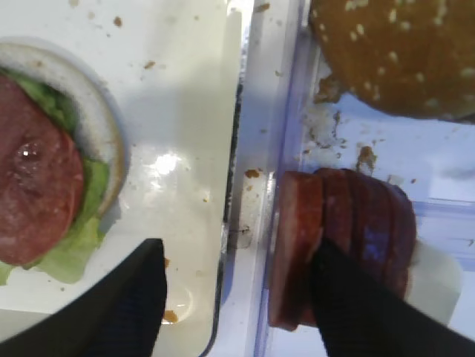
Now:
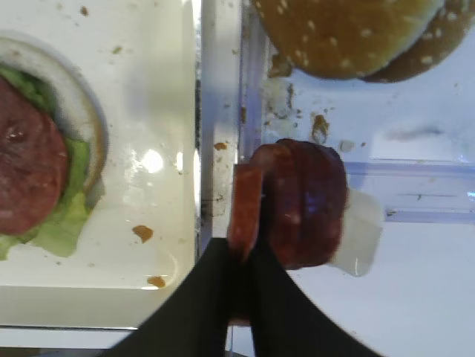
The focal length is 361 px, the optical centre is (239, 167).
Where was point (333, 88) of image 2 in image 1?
[384, 119]
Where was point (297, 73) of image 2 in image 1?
[346, 99]
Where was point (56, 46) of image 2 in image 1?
[80, 55]
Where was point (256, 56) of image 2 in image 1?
[301, 78]
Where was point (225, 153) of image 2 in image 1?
[256, 181]
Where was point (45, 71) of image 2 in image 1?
[67, 82]
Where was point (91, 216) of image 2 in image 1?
[103, 241]
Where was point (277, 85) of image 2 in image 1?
[323, 112]
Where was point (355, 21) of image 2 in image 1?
[457, 57]
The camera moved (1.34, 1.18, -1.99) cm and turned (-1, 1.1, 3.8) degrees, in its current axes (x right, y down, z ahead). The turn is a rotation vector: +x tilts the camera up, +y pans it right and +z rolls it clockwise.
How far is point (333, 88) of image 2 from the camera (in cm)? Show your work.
Match in image 1: (384, 119)
Lens distortion: small
Corrected for the turn = (384, 119) rotated by (1, -1.1, -3.8) degrees = (373, 104)
Parallax in x = 373 − 333 = 40 px
Pixels from centre = 373 − 239 = 134 px
Depth = (focal length × move right − pixels from centre × move ahead) / parallax = (361 × 1.34 − 134 × (-1.99)) / 40 = (483.74 − (-266.66)) / 40 = 750.4 / 40 = 18.8 cm
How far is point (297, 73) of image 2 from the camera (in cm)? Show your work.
Match in image 1: (346, 99)
Lens distortion: small
Corrected for the turn = (346, 99) rotated by (1, -1.1, -3.8) degrees = (334, 86)
Parallax in x = 334 − 297 = 37 px
Pixels from centre = 334 − 239 = 95 px
Depth = (focal length × move right − pixels from centre × move ahead) / parallax = (361 × 1.34 − 95 × (-1.99)) / 37 = (483.74 − (-189.05)) / 37 = 672.79 / 37 = 18.2 cm
